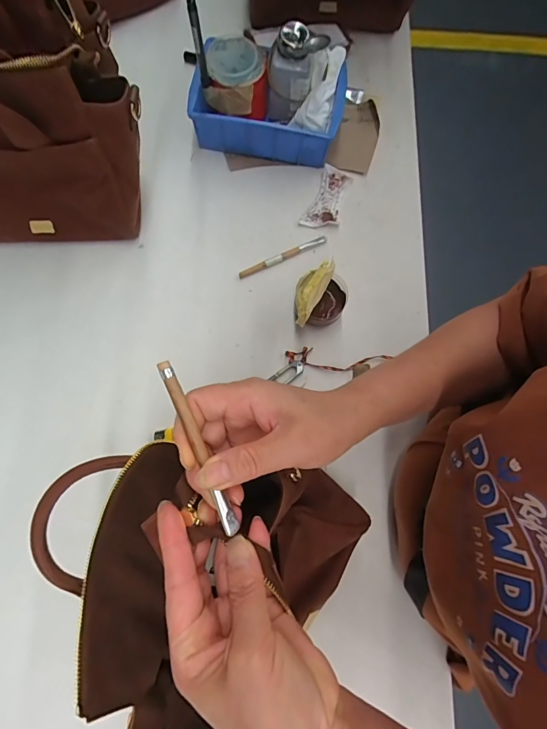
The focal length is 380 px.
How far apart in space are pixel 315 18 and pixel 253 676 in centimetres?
84.3

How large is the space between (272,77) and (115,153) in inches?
9.75

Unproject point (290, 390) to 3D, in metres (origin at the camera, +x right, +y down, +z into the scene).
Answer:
(0.010, 0.016, 0.241)

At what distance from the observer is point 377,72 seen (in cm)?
60.5

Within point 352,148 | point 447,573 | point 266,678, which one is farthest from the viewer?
point 352,148

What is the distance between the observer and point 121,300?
1.623ft

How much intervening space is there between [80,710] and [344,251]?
518mm

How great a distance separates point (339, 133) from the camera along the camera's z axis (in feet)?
1.929

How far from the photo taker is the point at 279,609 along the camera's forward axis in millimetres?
231

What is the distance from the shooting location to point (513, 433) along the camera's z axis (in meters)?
0.219

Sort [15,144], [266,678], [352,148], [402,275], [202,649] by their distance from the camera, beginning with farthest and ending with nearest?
1. [352,148]
2. [402,275]
3. [15,144]
4. [202,649]
5. [266,678]

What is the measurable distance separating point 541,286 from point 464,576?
0.221m

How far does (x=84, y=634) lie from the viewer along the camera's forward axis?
0.264 m

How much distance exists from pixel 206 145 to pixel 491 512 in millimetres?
560

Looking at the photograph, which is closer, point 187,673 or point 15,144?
point 187,673

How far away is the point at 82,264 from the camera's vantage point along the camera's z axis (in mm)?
495

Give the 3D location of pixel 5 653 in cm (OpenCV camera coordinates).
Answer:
(-29.1, 31.5, 41.3)

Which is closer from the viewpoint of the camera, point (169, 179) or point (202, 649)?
point (202, 649)

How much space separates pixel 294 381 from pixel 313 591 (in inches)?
9.02

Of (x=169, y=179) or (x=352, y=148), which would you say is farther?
(x=352, y=148)

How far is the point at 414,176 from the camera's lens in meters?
0.583

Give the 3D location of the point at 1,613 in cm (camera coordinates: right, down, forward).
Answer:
(-30.1, 27.6, 42.0)

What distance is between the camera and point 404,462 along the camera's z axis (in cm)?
41.8
